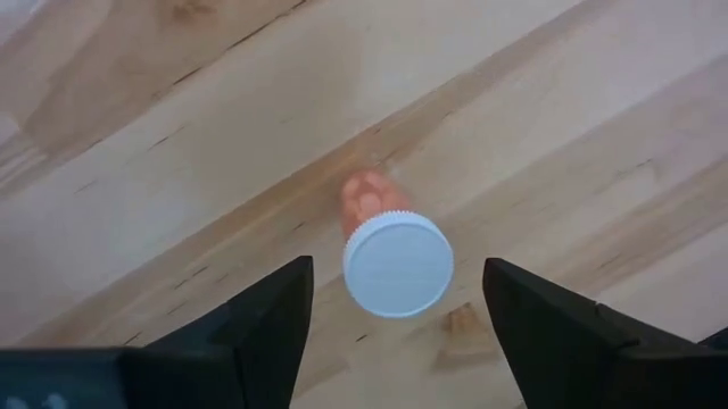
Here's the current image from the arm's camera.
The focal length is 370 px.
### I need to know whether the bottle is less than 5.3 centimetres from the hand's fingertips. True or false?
true

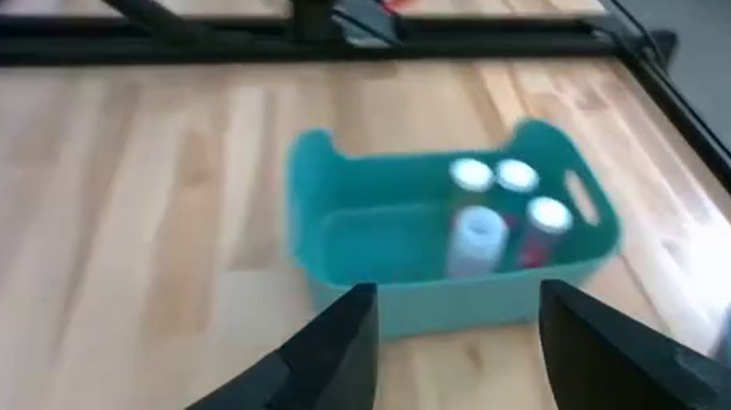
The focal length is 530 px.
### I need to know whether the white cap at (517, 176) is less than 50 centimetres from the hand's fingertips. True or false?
true

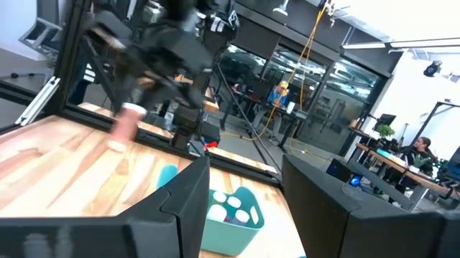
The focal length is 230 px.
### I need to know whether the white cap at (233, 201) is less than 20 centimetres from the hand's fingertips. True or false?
false

